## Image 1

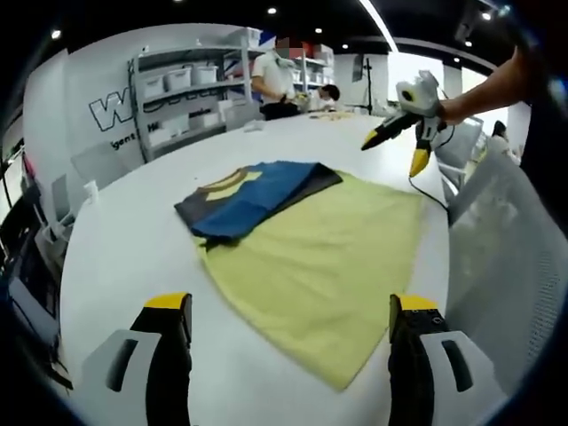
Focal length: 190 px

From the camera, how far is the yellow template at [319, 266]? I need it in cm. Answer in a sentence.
From where the picture was taken, the yellow template at [319, 266] is about 21.7cm away.
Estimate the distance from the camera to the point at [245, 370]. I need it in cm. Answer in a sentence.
The z-distance from the camera to the point at [245, 370] is 11.9cm.
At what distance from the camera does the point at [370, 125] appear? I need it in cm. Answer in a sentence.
Relative to the camera, the point at [370, 125] sits at a depth of 107.3cm.
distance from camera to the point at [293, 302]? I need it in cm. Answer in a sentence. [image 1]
In camera coordinates, the point at [293, 302] has a depth of 18.0cm.
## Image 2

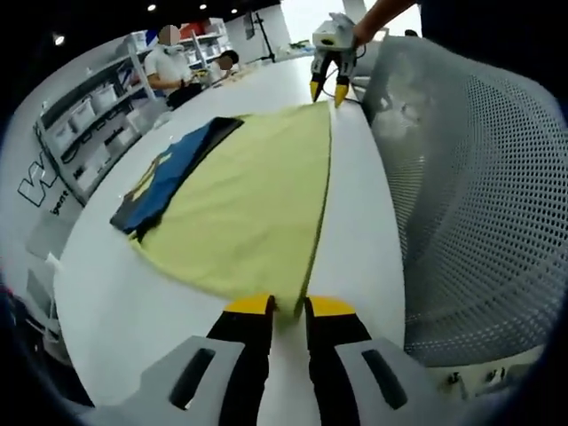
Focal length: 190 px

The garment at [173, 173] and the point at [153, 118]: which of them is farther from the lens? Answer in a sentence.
Between the point at [153, 118] and the garment at [173, 173], the one that lies farther from the camera is the point at [153, 118].
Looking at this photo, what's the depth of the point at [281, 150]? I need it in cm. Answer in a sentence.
The range from the camera to the point at [281, 150] is 25.1cm.
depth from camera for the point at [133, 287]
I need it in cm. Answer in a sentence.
From the viewpoint of this photo, the point at [133, 287] is 16.2cm away.
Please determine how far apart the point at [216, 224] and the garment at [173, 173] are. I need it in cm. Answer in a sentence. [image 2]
The vector from the point at [216, 224] to the garment at [173, 173] has a length of 17.1cm.
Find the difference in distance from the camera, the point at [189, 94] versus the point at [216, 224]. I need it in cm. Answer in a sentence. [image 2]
From the viewpoint, the point at [189, 94] is farther than the point at [216, 224] by approximately 106.3cm.
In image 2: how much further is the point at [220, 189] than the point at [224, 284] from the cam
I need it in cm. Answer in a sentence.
The depth of the point at [220, 189] exceeds that of the point at [224, 284] by 8.3cm.
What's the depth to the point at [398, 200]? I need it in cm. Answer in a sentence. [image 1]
Relative to the camera, the point at [398, 200] sits at a depth of 32.1cm.
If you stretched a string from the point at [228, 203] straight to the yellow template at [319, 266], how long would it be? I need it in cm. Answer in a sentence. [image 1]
Measured in 3D, the distance from the point at [228, 203] to the yellow template at [319, 266] is 20.7cm.
